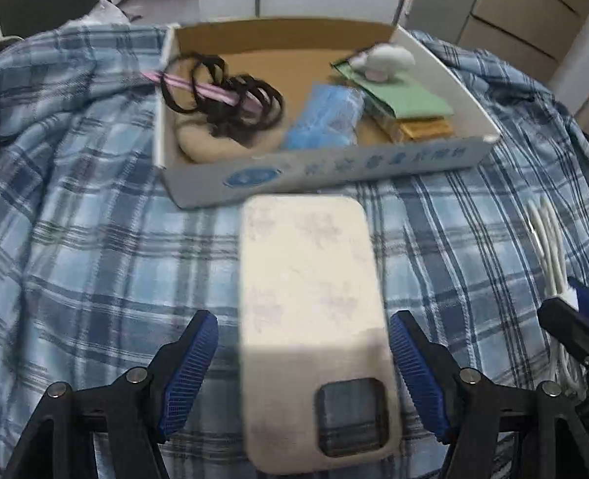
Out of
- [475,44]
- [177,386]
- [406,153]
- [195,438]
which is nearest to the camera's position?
[177,386]

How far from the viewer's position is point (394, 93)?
0.203 m

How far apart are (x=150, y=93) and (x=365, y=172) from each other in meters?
0.194

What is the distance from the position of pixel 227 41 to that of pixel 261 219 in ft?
0.654

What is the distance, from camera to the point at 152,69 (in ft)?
0.716

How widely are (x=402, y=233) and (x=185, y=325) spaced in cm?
13.6

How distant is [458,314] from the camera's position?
0.158 metres

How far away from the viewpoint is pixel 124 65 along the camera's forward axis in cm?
20.3

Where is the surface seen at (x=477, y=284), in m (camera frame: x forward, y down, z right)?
(0.169, 0.030, 0.119)

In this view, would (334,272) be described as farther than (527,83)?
No

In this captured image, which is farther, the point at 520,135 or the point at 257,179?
the point at 520,135

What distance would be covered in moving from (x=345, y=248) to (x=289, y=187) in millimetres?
49

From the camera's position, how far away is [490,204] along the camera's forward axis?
20.6 centimetres

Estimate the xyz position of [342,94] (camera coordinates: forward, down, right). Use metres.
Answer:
(0.190, -0.100, 0.032)

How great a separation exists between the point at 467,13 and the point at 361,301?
1.088m

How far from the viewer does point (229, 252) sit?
0.532ft

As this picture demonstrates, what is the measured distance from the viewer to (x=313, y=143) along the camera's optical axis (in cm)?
17.0

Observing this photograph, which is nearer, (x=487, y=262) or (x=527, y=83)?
(x=487, y=262)

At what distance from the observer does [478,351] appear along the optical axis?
0.147m

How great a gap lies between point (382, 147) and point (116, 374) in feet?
0.625

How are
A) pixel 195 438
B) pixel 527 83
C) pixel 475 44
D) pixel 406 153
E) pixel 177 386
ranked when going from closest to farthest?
1. pixel 177 386
2. pixel 195 438
3. pixel 406 153
4. pixel 527 83
5. pixel 475 44

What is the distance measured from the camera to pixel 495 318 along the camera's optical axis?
0.158 metres

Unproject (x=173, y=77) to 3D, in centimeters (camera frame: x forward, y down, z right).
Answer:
(16.5, -10.5, -8.0)
